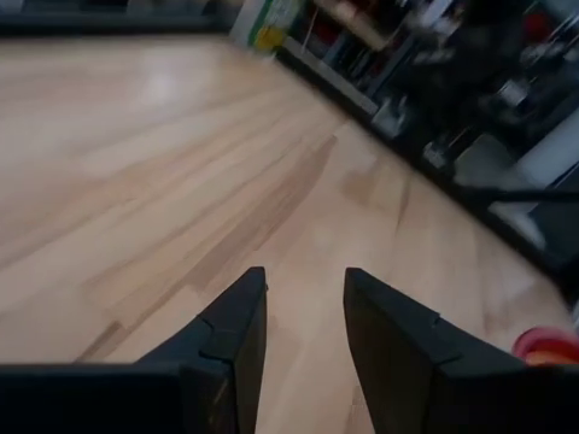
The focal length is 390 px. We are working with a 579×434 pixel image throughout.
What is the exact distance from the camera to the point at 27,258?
203mm

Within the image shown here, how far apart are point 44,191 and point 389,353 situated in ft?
0.786

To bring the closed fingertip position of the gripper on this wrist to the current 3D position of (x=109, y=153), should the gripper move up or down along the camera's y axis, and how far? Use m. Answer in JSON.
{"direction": "up", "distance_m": 0.069}

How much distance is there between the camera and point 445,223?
0.598 m

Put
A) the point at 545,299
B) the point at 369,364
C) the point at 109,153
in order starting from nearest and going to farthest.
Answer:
the point at 369,364 < the point at 109,153 < the point at 545,299

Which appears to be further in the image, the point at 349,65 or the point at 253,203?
the point at 349,65

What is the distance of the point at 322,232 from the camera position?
385mm

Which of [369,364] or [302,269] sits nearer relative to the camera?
[369,364]

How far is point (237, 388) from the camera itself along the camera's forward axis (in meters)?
0.060

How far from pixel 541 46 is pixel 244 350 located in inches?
22.91

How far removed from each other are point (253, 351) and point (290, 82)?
24.64 inches

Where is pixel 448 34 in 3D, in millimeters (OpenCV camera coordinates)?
(199, -229, 496)

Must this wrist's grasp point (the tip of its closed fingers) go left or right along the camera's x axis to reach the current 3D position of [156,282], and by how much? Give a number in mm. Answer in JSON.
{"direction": "left", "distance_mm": 89}

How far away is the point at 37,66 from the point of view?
0.317 meters

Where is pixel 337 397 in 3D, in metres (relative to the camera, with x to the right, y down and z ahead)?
(0.031, 0.118, 0.255)

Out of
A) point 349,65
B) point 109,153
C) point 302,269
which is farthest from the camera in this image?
point 349,65

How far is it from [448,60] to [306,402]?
1.486 feet

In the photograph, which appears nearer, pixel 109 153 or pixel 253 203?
pixel 109 153

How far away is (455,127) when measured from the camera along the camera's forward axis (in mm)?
655

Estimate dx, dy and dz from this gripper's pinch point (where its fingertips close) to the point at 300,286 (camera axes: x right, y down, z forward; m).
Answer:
(0.002, 0.035, 0.201)

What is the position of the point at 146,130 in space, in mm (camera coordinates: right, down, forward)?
(-126, -75, 339)

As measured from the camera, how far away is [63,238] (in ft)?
0.733

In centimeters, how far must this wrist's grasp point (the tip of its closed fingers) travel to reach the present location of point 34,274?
16.7

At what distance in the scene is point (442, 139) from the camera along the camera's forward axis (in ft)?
2.240

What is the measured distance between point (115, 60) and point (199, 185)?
0.582ft

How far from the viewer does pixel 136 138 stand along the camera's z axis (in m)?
0.325

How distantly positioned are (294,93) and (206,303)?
458 mm
